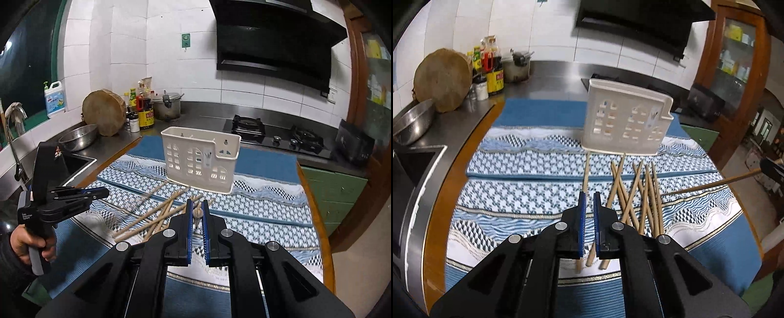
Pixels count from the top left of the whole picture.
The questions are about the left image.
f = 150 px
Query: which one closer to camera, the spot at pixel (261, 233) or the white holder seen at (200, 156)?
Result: spot at pixel (261, 233)
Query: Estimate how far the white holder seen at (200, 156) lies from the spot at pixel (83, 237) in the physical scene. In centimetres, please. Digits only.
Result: 34.9
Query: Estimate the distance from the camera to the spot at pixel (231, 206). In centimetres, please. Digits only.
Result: 34.2
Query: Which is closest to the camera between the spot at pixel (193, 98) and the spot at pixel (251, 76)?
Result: spot at pixel (251, 76)
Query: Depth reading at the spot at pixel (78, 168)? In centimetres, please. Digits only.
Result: 52.9
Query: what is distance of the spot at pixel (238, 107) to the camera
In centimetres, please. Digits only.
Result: 104.5
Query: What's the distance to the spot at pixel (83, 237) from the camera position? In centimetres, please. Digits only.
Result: 25.2
